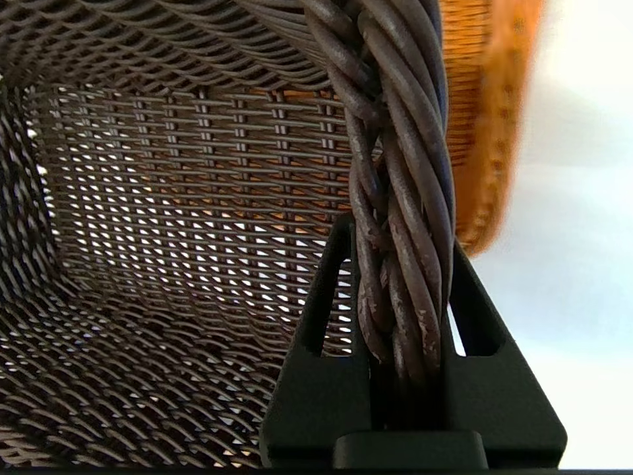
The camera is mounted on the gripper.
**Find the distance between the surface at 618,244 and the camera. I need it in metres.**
Roughly 0.288 metres.

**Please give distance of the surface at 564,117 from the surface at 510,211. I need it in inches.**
Roughly 3.1 inches.

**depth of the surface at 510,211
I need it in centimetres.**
Roughly 32.5 centimetres.

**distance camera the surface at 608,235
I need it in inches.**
Roughly 11.4 inches.

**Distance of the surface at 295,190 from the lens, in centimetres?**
Roughly 22.9 centimetres.

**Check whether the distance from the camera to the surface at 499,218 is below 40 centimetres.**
Yes.

